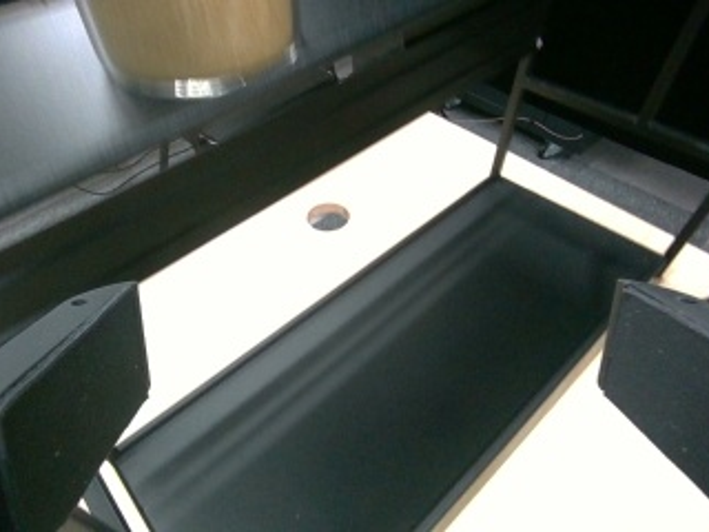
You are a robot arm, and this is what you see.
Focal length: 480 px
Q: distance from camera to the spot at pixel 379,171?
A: About 59.8 cm
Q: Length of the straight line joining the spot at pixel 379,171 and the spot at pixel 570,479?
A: About 38.4 cm
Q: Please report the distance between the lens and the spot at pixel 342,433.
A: About 37.3 cm
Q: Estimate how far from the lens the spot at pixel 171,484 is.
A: About 34.8 cm
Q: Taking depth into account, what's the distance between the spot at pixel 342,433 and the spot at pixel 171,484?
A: About 13.3 cm
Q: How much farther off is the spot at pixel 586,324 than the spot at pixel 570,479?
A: About 8.2 cm
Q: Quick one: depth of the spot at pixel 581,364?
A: About 41.2 cm
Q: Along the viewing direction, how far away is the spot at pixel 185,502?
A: About 34.0 cm
